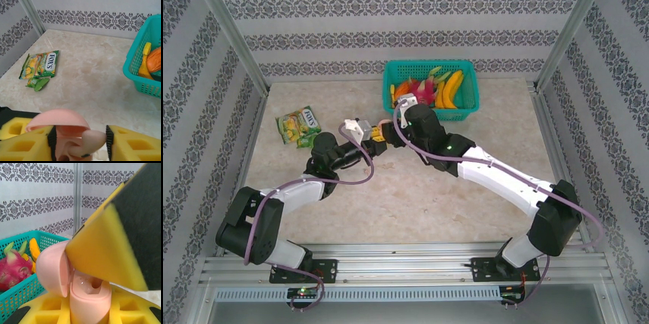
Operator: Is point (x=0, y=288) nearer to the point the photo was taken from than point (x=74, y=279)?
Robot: no
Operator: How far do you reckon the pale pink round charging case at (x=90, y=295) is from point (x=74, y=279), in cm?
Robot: 1.3 centimetres
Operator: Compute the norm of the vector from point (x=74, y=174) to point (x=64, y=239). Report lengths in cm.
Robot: 44.1 centimetres
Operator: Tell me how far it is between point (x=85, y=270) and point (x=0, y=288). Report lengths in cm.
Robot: 39.0 centimetres
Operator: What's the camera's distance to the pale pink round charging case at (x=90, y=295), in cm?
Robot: 6.0 centimetres
